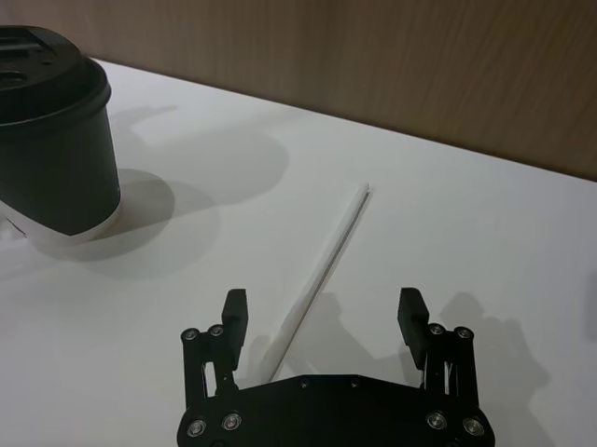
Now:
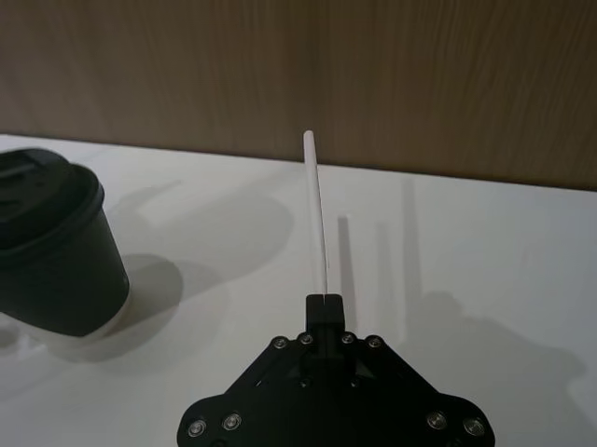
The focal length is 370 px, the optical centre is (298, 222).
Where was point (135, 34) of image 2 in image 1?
out of view
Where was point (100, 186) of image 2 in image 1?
[107, 84]
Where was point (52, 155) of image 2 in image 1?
[62, 39]
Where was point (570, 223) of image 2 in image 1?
[545, 202]
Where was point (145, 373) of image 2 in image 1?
[132, 278]
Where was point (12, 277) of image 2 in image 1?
[12, 153]
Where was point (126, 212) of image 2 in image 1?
[118, 128]
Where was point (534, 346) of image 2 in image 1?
[499, 299]
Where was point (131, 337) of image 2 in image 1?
[118, 244]
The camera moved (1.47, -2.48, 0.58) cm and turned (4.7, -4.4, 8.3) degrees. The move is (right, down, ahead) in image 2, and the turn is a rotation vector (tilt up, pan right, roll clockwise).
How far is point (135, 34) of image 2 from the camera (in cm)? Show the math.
Same point in image 1: out of view, so can't triangulate
Depth ≈ 30.9 cm
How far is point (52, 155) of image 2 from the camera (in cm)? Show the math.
Same point in image 1: (62, 39)
Lens distortion: small
With the camera's turn undone = (62, 39) rotated by (-4.7, 4.4, -8.3) degrees = (87, 113)
Disparity in y = 113 − 155 = -42 px
Pixels from centre = 113 − 222 = -109 px
Depth = (focal length × move down − pixels from centre × move ahead) ÷ disparity = (370 × (-2.48) − (-109) × 0.58) ÷ (-42) = (-917.6 − (-63.22)) ÷ (-42) = -854.38 ÷ (-42) = 20.3 cm
